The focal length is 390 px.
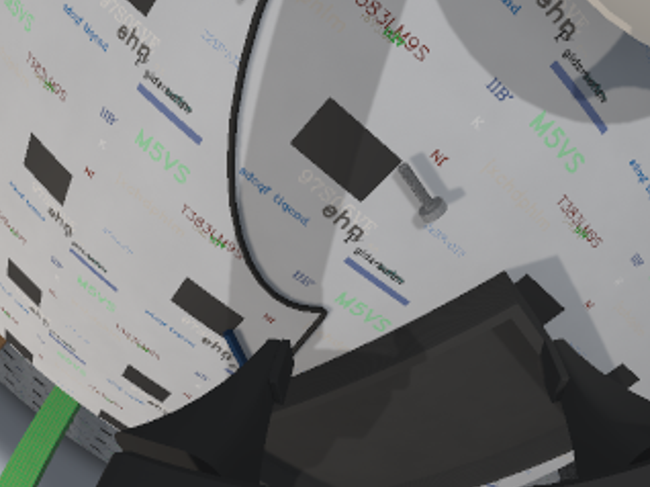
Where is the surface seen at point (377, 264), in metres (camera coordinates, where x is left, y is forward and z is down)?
(-0.029, 0.221, 0.012)

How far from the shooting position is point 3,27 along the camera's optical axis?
0.177 metres

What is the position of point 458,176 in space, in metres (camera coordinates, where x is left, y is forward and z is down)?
(-0.066, 0.185, -0.033)

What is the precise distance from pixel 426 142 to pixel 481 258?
7.7cm

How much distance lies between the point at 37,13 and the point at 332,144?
20.8 cm

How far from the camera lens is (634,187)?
169 millimetres

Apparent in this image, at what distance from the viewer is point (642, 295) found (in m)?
0.208

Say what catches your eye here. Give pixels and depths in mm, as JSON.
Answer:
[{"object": "bolt", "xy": [430, 205], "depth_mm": 185}, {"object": "tray", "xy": [426, 408], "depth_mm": 287}]

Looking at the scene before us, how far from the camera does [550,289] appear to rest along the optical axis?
0.702 feet

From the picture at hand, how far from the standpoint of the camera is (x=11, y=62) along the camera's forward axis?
190 mm

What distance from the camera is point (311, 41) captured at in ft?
0.530

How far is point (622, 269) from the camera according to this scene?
0.199 meters

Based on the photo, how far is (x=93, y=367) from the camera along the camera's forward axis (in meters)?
0.349
